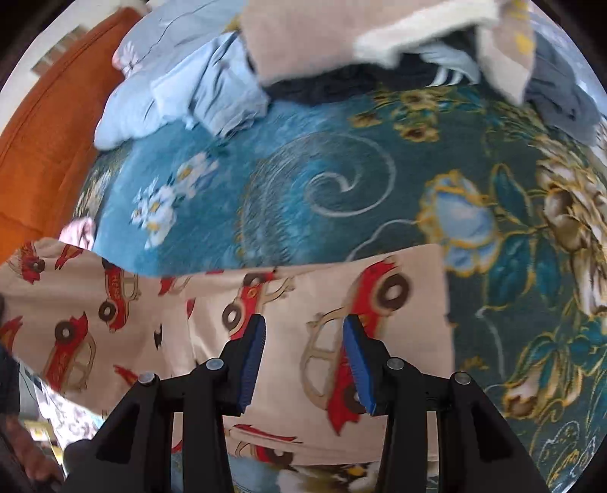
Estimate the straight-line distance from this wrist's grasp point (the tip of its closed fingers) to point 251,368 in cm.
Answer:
5.1

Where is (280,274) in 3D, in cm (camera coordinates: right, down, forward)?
(-1.7, 1.2, 18.1)

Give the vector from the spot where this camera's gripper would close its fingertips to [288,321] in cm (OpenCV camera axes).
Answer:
(-1.1, 0.7, 2.9)

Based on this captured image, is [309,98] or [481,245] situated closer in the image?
[481,245]

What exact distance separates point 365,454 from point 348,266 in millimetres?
132

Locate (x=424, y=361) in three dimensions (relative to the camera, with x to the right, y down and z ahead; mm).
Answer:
(72, 60, 114)

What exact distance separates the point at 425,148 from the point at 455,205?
6.0 centimetres

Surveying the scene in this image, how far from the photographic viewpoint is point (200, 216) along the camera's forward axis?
24.7 cm

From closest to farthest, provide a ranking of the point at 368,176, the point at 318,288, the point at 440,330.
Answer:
the point at 440,330 → the point at 318,288 → the point at 368,176

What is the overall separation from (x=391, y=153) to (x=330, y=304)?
0.141m

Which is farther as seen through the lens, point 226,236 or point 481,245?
point 226,236

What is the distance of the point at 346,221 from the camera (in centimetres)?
17.9

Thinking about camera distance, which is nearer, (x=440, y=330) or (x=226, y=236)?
(x=440, y=330)

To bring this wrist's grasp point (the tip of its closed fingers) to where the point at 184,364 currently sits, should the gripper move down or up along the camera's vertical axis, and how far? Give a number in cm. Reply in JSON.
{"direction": "down", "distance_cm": 6.2}

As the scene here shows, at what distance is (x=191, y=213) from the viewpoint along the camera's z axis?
0.257 meters

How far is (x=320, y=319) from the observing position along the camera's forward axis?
148mm

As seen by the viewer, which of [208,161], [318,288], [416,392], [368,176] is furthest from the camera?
[208,161]

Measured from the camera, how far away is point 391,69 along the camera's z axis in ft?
0.560

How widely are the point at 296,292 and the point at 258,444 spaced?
12.7 cm

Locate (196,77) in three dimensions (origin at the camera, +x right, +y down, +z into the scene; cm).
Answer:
(-16.0, -27.5, 24.5)

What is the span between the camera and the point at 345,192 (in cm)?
18.6

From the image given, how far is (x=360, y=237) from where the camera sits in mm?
172

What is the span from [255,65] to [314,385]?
1.086 ft

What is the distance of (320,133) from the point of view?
0.214 m

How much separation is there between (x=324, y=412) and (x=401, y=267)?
0.349 ft

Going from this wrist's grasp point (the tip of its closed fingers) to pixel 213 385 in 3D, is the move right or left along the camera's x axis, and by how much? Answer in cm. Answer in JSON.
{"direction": "left", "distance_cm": 3.1}

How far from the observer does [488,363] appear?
0.110 m
